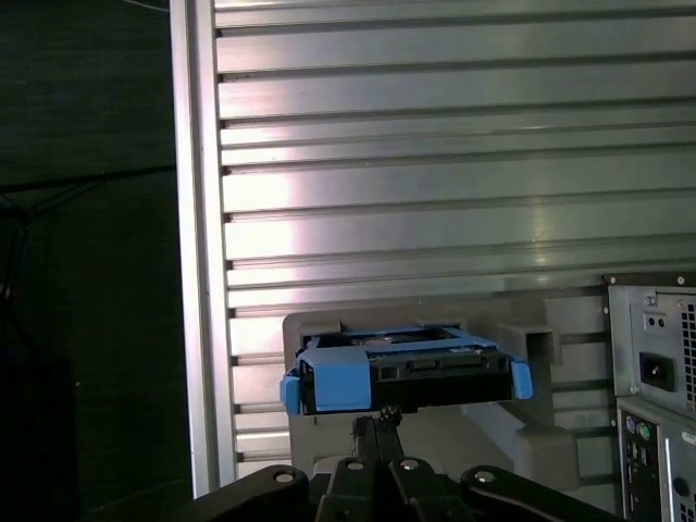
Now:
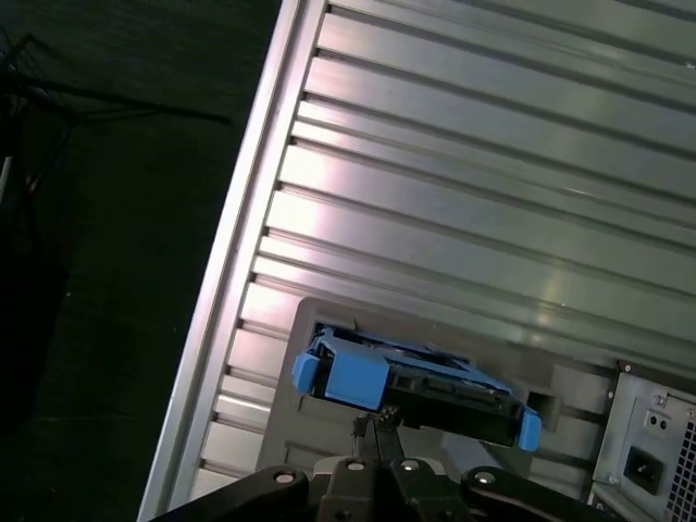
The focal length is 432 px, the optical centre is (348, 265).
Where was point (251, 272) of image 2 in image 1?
[228, 308]
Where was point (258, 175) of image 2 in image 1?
[204, 214]
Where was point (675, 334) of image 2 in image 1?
[649, 232]
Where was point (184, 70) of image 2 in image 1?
[116, 132]
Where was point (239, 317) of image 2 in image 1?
[231, 354]
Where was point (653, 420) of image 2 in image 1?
[651, 321]
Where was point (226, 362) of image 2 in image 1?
[233, 402]
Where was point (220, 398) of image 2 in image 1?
[238, 438]
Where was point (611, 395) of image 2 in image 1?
[607, 310]
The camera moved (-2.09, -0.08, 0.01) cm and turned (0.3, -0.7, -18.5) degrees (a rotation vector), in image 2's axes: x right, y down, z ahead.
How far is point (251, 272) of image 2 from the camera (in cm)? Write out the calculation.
Match in image 1: (228, 308)
Lens distortion: small
Corrected for the turn = (228, 308) rotated by (-0.3, 0.7, 18.5) degrees = (226, 271)
Parallax in x = 226 − 251 = -25 px
Pixels from centre = 226 − 348 = -122 px
Depth = (focal length × move right − pixels from centre × move ahead) ÷ parallax = (432 × (-2.09) − (-122) × 0.01) ÷ (-25) = (-902.88 − (-1.22)) ÷ (-25) = -901.66 ÷ (-25) = 36.1 cm
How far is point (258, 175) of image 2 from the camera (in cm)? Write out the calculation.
Match in image 1: (204, 214)
Lens distortion: small
Corrected for the turn = (204, 214) rotated by (-0.3, 0.7, 18.5) degrees = (233, 174)
Parallax in x = 233 − 258 = -25 px
Pixels from centre = 233 − 348 = -115 px
Depth = (focal length × move right − pixels from centre × move ahead) ÷ parallax = (432 × (-2.09) − (-115) × 0.01) ÷ (-25) = (-902.88 − (-1.15)) ÷ (-25) = -901.73 ÷ (-25) = 36.1 cm
